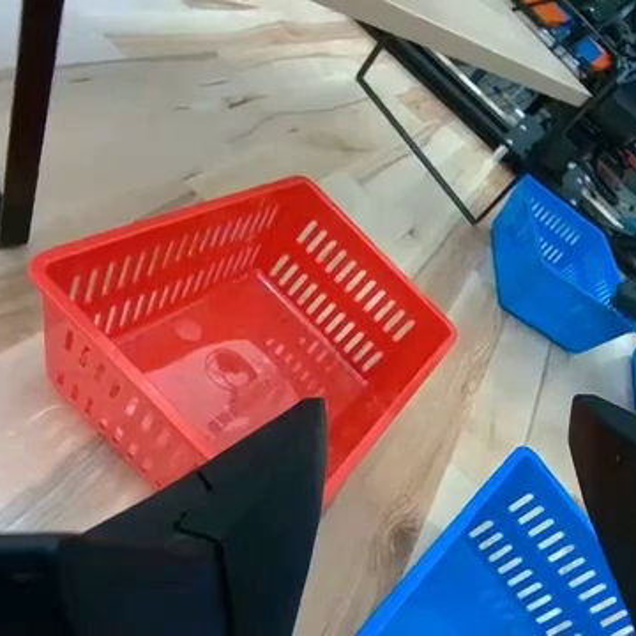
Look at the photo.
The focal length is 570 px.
Q: Approach-axis distance from fingertips to the red basket at column 230, row 345, please. (in metres) Format: JSON
A: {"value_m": 0.156}
Q: How much left-right adjustment before the fingers are lined up with the red basket at column 230, row 345 (metres)? Format: JSON Positive means left.
A: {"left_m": 0.090}
